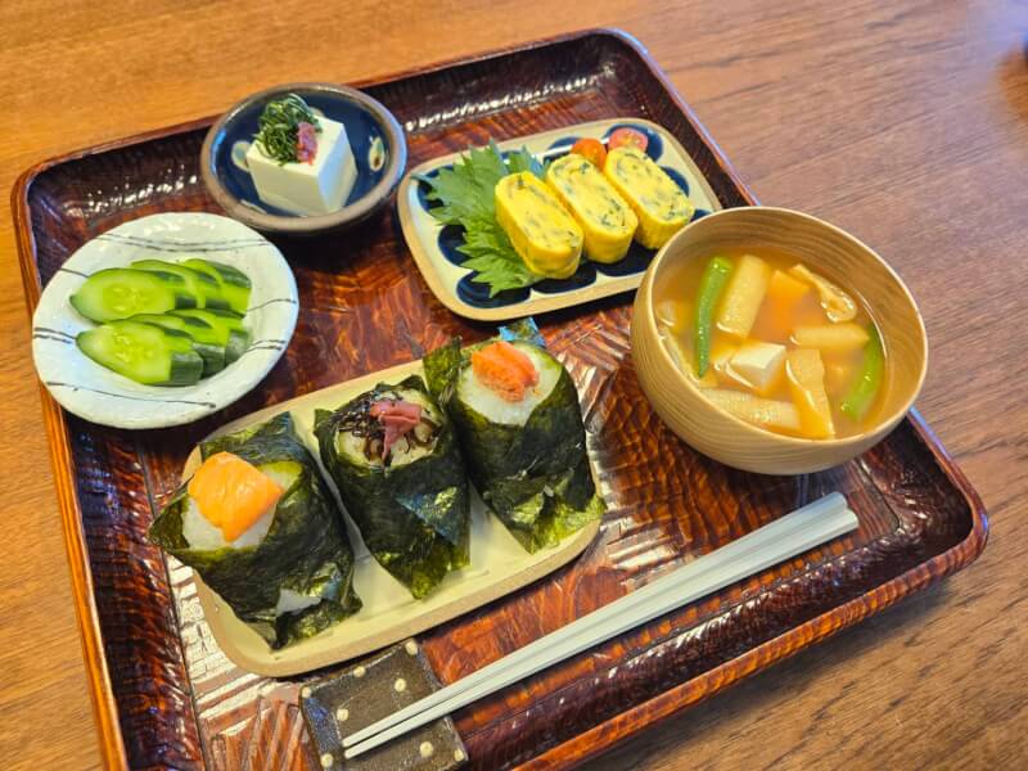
Depth check: which is nearer the camera, the navy patterned rectangular plate seen at (x=548, y=291) or the white ceramic plate seen at (x=369, y=577)?
The white ceramic plate.

From end to end, how long is the white chopsticks seen at (x=625, y=612)?
21.3 cm.

how wide would u say the dark ceramic bowl seen at (x=327, y=102) is
10.2 cm.

I'd like the distance from the camera to the dark ceramic bowl seen at (x=327, y=102).
45.6 cm.

What's the real length of the navy patterned rectangular plate seen at (x=548, y=291), longest dimension?
14.6 cm.

